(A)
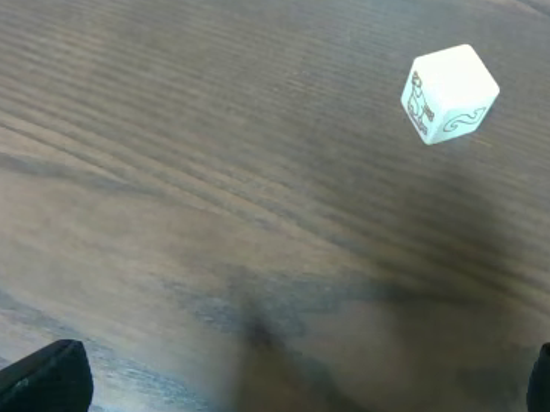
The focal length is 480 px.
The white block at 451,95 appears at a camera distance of 8 inches.
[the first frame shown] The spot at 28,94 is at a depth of 9 inches.
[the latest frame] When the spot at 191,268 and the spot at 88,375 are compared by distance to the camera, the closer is the spot at 88,375.
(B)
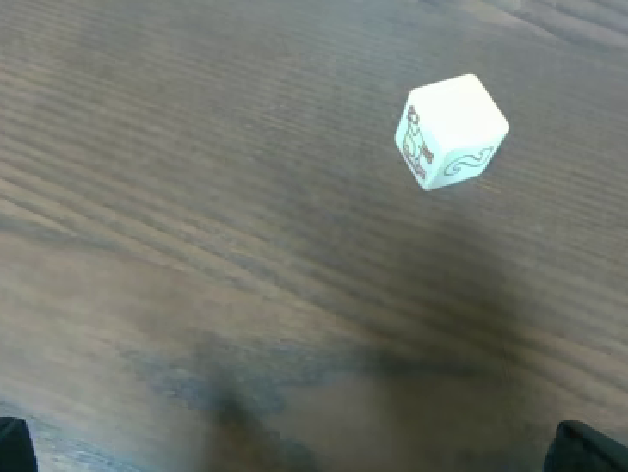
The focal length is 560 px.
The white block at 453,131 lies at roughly 8 inches from the camera.
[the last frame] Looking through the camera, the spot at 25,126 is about 9 inches away.
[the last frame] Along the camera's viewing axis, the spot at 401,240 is 9 inches out.
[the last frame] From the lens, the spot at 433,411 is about 8 inches away.
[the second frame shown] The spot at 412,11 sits 11 inches from the camera.
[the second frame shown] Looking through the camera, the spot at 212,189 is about 9 inches away.
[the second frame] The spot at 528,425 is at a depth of 8 inches.
